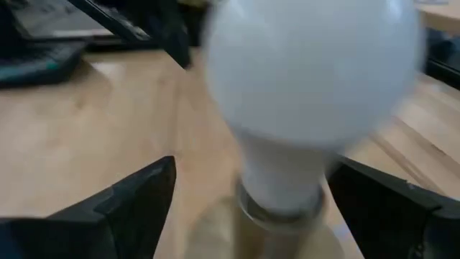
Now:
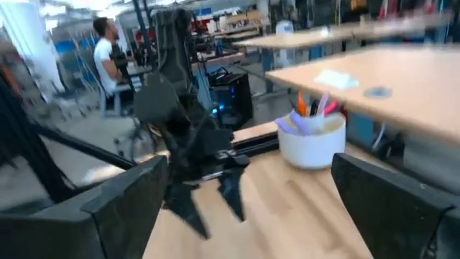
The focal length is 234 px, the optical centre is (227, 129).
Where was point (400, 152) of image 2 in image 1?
[445, 61]
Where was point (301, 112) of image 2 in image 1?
out of view
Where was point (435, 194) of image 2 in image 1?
on the gripper
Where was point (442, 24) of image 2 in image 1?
out of view
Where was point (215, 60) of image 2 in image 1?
out of view
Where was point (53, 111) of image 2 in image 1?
out of view
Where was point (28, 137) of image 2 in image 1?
out of view
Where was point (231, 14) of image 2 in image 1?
out of view
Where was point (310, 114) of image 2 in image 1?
out of view
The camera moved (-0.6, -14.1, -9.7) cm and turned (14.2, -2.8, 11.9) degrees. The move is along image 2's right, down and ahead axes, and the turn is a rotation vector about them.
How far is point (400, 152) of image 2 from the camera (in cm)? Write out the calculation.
Match in image 1: (445, 61)
Lens distortion: small
Without the rotation = (445, 61) rotated by (-14.2, 2.8, -11.9) degrees = (440, 76)
Shift in y = 76 - 152 = -76 px
Pixels from centre = 76 - 129 = -53 px
Depth = (focal length · move down - pixels from centre · move ahead) / shift = (234 · (-14.1) - (-53) · (-9.7)) / (-76) = (-3299.4 - 514.1) / (-76) = -3813.5 / (-76) = 50.2 cm
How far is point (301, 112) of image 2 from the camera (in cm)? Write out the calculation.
Match in image 1: out of view, so can't triangulate
Estimated depth ≈ 53.7 cm
